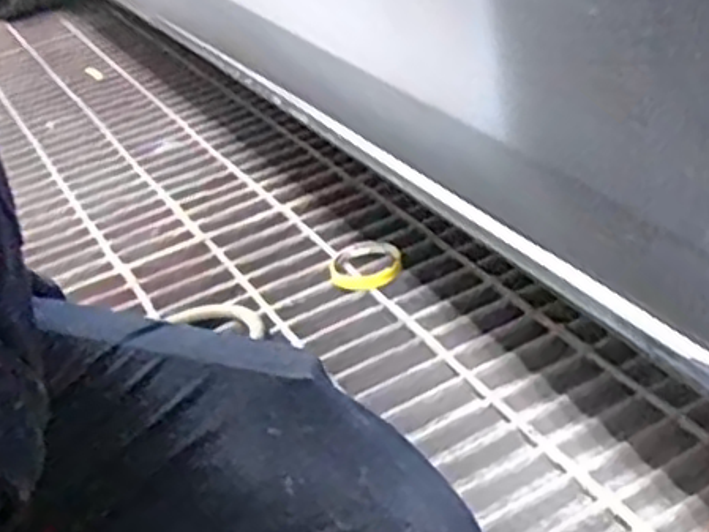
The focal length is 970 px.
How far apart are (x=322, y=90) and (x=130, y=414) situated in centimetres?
37.1

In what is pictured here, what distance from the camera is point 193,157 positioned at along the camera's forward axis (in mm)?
1439

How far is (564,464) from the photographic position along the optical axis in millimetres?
803

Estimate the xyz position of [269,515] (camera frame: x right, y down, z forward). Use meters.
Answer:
(-0.038, 0.111, 0.431)

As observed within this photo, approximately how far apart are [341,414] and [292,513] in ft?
0.21

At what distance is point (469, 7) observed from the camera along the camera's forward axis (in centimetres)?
49.6

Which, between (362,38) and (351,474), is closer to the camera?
(351,474)

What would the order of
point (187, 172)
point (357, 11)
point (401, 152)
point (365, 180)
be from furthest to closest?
point (187, 172)
point (365, 180)
point (401, 152)
point (357, 11)

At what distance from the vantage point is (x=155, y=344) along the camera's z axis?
1.574 ft

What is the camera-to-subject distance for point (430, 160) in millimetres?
635

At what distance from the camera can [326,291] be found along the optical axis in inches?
42.50

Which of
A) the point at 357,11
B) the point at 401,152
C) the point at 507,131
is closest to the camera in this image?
the point at 507,131

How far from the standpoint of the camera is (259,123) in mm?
1471

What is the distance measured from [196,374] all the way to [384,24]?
24.6cm

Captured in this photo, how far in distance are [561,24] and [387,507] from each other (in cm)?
23.3

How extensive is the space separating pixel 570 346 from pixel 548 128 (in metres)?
0.49

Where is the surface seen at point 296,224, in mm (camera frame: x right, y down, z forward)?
(-72, -51, 1204)

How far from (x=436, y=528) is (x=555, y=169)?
0.606ft

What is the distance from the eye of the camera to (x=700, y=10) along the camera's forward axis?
1.176 ft

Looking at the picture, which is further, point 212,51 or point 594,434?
point 212,51

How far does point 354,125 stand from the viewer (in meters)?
0.74

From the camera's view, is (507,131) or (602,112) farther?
(507,131)

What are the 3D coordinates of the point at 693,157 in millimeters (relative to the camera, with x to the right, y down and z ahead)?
(138, -44, 394)
